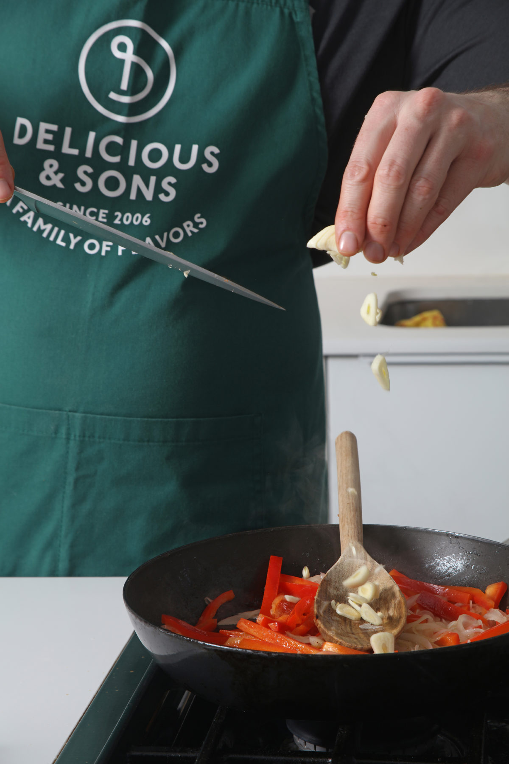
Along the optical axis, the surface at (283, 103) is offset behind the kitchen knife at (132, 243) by 235 millimeters.
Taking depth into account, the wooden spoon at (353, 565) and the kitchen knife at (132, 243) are 276 millimeters apart.
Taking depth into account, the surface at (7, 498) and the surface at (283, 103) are 450 millimeters apart.
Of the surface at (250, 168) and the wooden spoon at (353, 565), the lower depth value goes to the wooden spoon at (353, 565).
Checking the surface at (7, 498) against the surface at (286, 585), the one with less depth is the surface at (286, 585).
